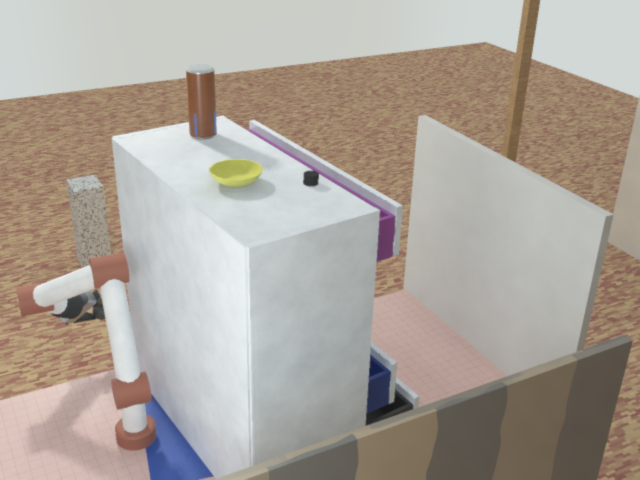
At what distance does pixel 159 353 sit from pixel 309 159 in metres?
0.497

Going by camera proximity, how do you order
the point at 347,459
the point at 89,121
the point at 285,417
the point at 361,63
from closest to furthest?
the point at 347,459 → the point at 285,417 → the point at 89,121 → the point at 361,63

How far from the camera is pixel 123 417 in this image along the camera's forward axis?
153.9 cm

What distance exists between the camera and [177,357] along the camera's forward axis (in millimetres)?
1503

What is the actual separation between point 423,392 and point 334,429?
1.243ft

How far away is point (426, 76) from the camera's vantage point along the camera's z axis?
637.8 cm

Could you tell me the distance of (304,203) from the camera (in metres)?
1.270

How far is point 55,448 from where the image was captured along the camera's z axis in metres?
1.554

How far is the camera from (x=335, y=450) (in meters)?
1.198

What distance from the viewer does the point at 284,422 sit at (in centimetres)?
132.9

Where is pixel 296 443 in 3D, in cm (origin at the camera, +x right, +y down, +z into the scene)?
(-4.1, 35.3, 137.0)

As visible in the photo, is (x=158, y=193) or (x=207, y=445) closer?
(x=158, y=193)

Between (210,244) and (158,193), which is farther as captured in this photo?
(158,193)

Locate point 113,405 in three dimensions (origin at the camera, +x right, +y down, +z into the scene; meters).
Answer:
(-0.437, 0.350, 1.671)

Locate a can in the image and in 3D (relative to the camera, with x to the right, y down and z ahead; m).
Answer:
(201, 101), at (-0.221, -0.258, 1.469)

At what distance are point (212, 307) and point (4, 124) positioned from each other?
14.397ft

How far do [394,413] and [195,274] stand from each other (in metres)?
0.499

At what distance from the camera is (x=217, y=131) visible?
1550 mm
